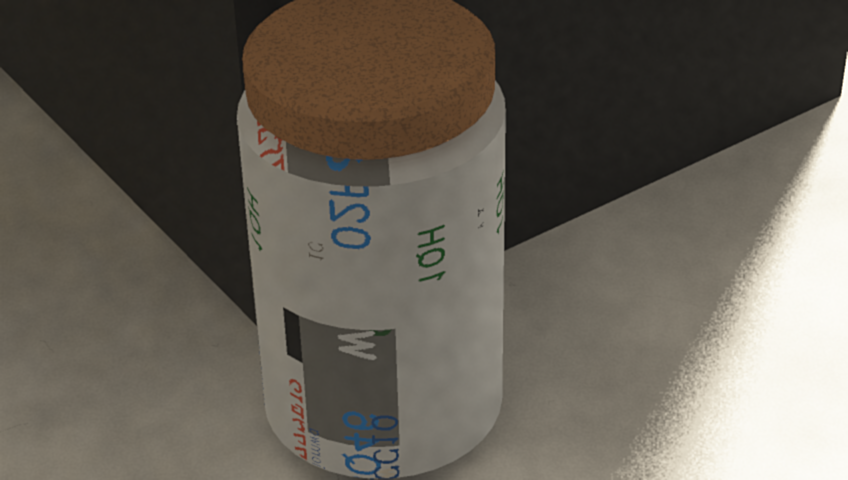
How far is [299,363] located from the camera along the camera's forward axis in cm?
51.7

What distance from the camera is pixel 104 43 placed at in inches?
24.21

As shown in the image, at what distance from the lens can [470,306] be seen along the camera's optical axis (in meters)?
0.510

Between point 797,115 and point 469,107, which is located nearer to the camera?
point 469,107

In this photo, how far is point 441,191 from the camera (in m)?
0.478

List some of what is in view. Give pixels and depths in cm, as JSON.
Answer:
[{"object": "jar", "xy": [376, 230], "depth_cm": 48.0}]

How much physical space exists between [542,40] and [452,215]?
120 mm

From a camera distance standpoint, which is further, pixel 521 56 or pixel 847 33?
pixel 847 33

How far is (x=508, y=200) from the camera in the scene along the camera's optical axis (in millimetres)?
616

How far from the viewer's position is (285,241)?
49.2 cm

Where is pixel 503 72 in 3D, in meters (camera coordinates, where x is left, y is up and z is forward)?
(-0.025, 0.053, 0.583)

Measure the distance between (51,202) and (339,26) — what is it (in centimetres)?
19.9

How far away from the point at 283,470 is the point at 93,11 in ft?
0.566

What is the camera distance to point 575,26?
0.592 m

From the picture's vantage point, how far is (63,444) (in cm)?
55.7

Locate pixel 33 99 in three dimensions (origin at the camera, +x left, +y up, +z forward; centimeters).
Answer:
(14.9, 5.3, 70.1)

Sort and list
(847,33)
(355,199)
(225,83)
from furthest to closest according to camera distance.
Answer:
1. (847,33)
2. (225,83)
3. (355,199)

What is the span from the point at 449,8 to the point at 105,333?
174mm
